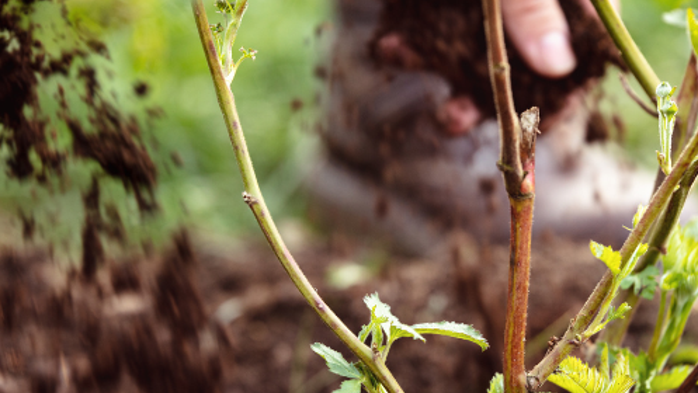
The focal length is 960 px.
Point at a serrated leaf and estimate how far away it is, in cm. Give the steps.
Pixel: (591, 383)
Edges: (555, 372), (628, 392)
Apparent size = √((628 - 555)² + (392 - 372)²) = 76 px
True size ≈ 2.1 cm
Depth = focal length · true size / apparent size = 960 · 2.1 / 76 = 26.5 cm
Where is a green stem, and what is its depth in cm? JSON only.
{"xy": [624, 251], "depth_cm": 25.8}
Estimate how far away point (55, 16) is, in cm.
36.2
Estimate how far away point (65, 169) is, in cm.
37.6
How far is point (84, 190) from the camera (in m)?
0.388
